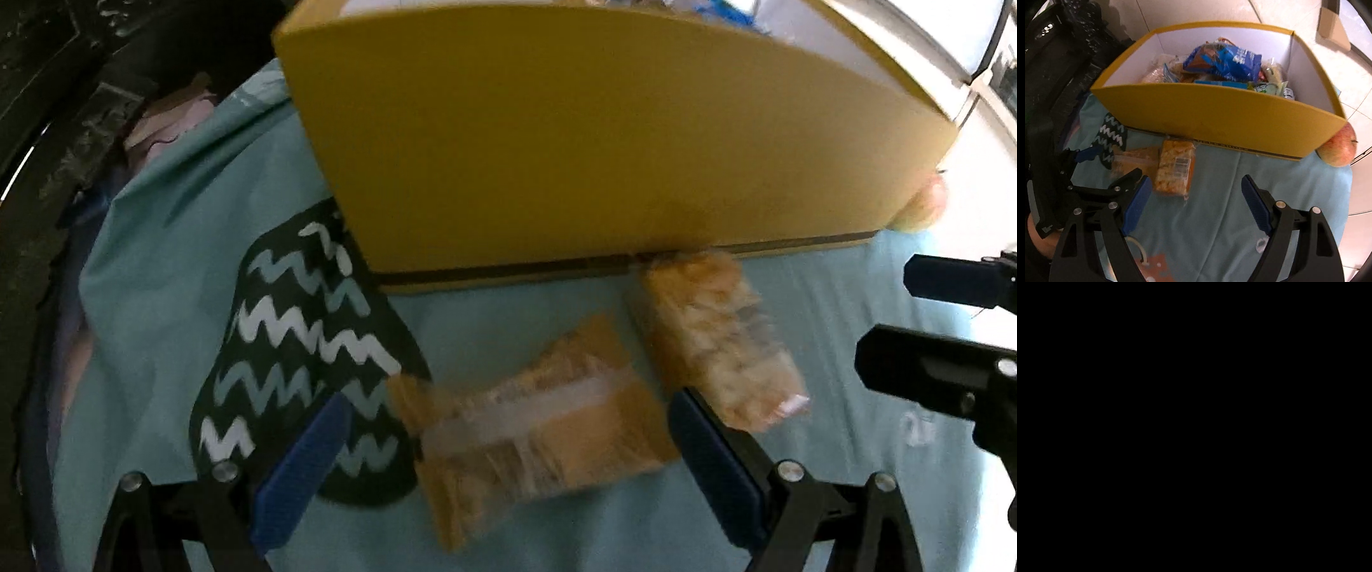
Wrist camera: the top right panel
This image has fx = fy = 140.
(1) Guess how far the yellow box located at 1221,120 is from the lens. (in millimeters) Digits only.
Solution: 137
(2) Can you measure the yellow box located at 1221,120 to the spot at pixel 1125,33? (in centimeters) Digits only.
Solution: 45.8
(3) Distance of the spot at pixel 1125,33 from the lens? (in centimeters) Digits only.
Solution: 30.2
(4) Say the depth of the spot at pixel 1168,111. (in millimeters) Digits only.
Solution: 150
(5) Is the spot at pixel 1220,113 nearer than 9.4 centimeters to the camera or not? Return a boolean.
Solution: False
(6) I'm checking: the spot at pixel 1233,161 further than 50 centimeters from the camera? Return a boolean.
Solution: False
